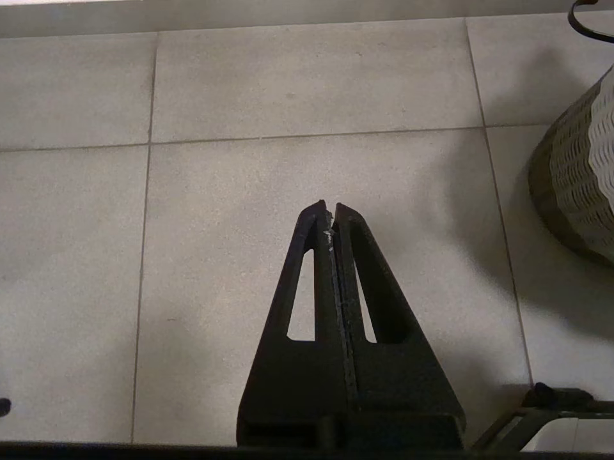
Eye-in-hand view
**Question:** If I drew a straight line from the point at (462, 119) to the point at (63, 401), how long would it be? Use millimetres. Leave out the unit.
**Answer:** 796

**Question:** I need to know: is the point at (63, 401) over 900 mm from the camera?
**Answer:** No

**Question:** I need the actual distance from the point at (430, 262) to the point at (562, 204), not the on-screen one. Use millimetres. Leave out the unit.
**Answer:** 200

**Question:** Which one is closer to the lens, the point at (562, 204) or the point at (430, 262), in this image?
**Answer:** point at (562, 204)

